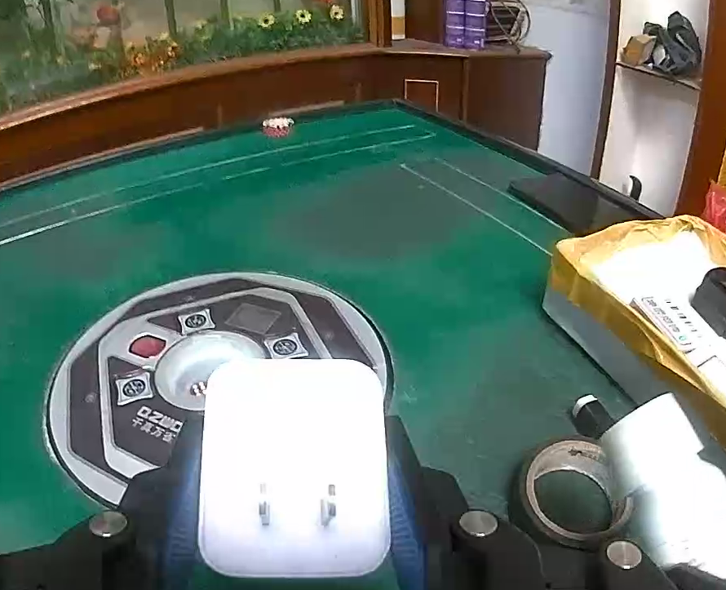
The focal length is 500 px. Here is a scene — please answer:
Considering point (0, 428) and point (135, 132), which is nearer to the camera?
point (0, 428)

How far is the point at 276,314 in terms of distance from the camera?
275 millimetres

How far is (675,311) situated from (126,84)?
1067 mm

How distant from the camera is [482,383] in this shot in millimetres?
236

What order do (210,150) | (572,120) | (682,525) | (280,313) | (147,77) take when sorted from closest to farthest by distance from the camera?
(682,525), (280,313), (210,150), (147,77), (572,120)

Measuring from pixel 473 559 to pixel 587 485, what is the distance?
5.64 inches

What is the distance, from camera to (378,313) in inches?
10.94

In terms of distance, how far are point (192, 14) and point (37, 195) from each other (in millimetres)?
814

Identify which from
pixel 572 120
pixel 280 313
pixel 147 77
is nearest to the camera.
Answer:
pixel 280 313

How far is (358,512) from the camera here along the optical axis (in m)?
0.094

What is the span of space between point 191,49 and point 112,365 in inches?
40.46

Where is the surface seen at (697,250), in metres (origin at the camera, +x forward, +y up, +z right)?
(0.314, 0.032, 0.251)

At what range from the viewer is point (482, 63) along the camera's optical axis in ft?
4.063

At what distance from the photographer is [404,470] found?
97mm

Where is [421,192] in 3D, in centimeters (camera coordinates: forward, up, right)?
(41.1, 8.4, 4.9)

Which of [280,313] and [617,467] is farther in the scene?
[280,313]

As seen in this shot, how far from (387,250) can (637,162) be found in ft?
3.807

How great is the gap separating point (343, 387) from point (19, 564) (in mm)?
76

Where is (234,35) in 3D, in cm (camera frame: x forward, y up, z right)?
(106.1, 62.2, -29.0)

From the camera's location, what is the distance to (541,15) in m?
1.302

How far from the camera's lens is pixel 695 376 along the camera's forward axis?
6.97 inches

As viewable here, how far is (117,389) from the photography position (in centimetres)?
22.1

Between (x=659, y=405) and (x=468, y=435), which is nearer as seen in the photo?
(x=659, y=405)
